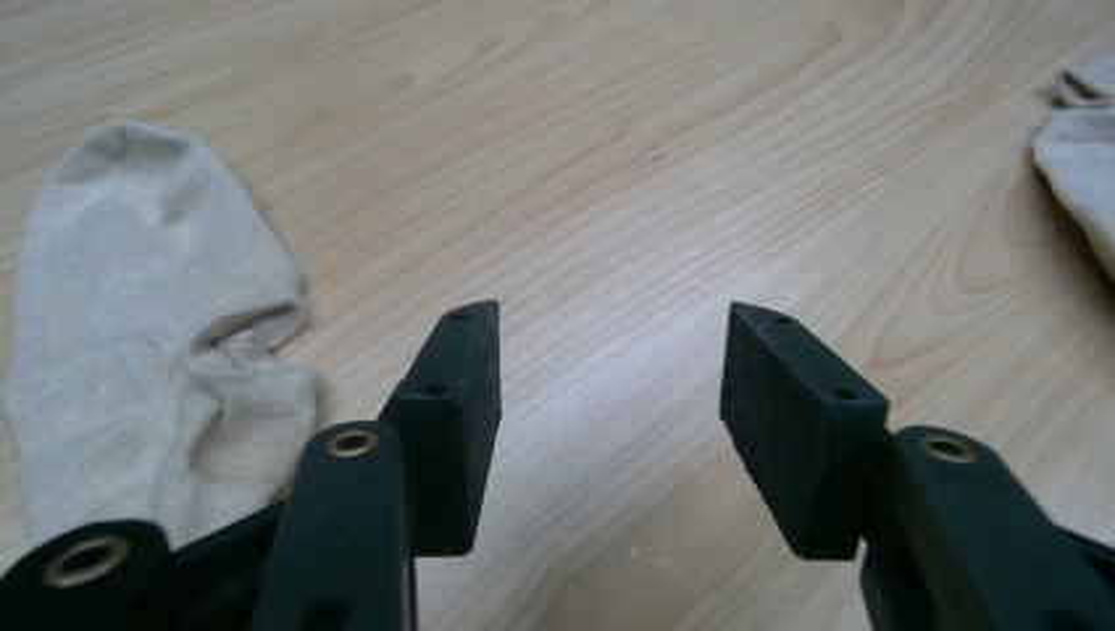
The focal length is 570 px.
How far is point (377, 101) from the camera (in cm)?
24.9
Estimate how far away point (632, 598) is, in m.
0.130
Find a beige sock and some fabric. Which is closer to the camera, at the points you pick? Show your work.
Beige sock: pixel (161, 414), depth ≈ 15.5 cm
Fabric: pixel (1074, 143), depth ≈ 21.6 cm
Comparison: 15.5 < 21.6
Closer to the camera: beige sock
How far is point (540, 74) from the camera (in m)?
0.257
